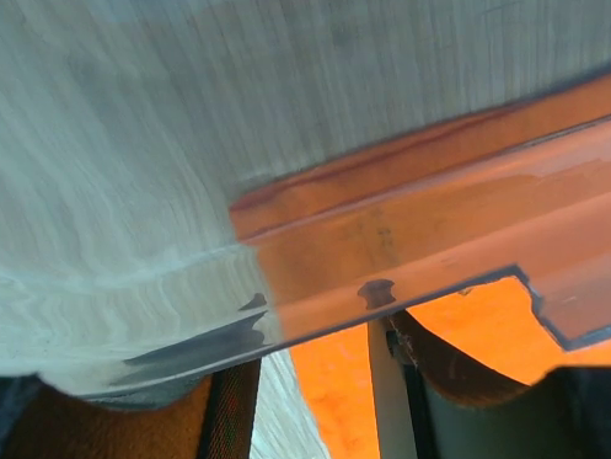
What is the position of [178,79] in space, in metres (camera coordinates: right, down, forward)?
(-0.034, -0.041, 0.133)

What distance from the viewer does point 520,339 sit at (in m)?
0.224

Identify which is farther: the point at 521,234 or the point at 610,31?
the point at 521,234

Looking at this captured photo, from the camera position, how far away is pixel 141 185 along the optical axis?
0.147m

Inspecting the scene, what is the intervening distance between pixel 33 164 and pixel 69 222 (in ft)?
0.065

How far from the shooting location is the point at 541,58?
15.1 centimetres

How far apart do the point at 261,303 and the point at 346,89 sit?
3.26 inches

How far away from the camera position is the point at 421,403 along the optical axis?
0.072 metres

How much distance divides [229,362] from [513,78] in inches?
4.92

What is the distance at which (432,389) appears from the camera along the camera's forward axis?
0.075 metres

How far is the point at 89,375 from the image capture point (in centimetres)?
18.1

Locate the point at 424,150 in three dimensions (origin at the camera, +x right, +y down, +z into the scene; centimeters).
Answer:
(4.0, -2.6, 16.0)

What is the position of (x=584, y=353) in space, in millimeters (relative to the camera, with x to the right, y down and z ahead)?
(148, 66, 245)

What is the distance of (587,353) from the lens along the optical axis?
0.246 m

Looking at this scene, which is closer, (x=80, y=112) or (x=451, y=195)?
(x=80, y=112)

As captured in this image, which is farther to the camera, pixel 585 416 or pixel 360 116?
pixel 360 116

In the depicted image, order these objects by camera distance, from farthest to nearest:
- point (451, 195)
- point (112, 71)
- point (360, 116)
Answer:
point (451, 195)
point (360, 116)
point (112, 71)

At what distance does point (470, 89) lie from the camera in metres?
0.152

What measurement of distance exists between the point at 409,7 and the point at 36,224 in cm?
12.6

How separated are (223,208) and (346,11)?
69mm

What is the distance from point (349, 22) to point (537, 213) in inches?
3.99

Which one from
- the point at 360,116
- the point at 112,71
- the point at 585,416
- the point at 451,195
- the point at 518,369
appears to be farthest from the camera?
the point at 518,369

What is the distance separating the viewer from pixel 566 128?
166mm
